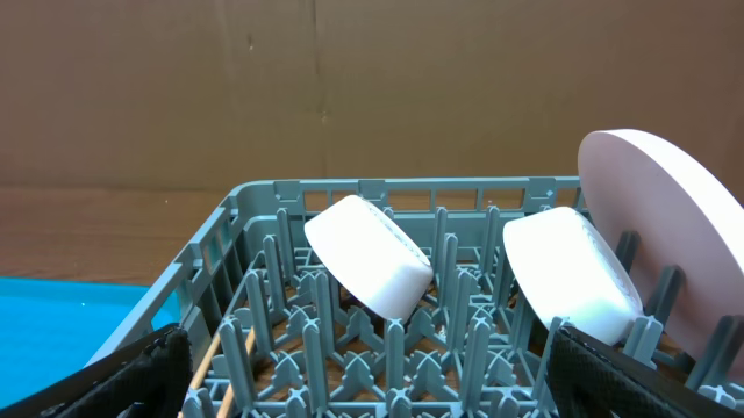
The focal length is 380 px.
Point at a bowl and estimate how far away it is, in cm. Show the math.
Pixel: (371, 256)
Opposite edges: (325, 210), (417, 303)
Size in pixels = √((417 - 325)² + (303 - 210)²) = 131 px
Actual size ≈ 10.2 cm
Distance = focal length × actual size / size in pixels = 380 × 10.2 / 131 = 29.6 cm
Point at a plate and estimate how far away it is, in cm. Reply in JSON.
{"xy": [673, 221], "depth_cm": 22.2}
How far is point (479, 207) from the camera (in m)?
0.424
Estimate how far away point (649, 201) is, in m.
0.239
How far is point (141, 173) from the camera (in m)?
0.667
